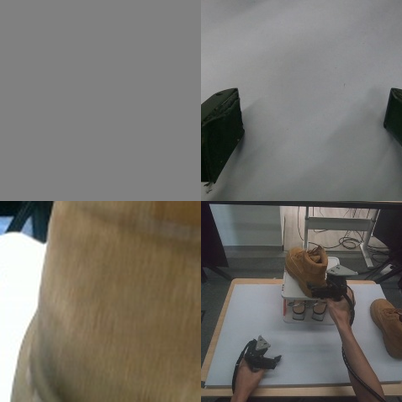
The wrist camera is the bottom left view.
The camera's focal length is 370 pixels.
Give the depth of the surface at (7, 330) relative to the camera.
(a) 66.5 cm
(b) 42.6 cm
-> b
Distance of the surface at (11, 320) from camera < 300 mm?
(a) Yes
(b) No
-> b
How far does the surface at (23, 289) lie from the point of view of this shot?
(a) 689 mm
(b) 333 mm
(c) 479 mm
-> c
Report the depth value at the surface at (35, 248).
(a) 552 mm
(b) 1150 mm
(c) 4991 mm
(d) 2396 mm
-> a
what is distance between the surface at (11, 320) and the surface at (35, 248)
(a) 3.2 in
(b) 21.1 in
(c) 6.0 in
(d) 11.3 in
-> c
